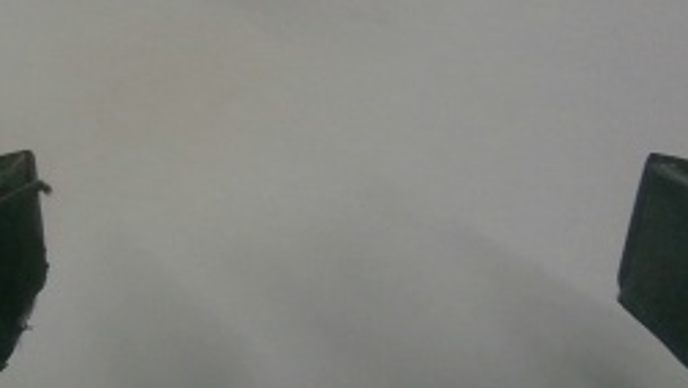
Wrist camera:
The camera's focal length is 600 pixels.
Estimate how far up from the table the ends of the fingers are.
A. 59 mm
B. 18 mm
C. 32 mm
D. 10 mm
A. 59 mm
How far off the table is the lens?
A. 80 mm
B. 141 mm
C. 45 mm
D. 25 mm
B. 141 mm
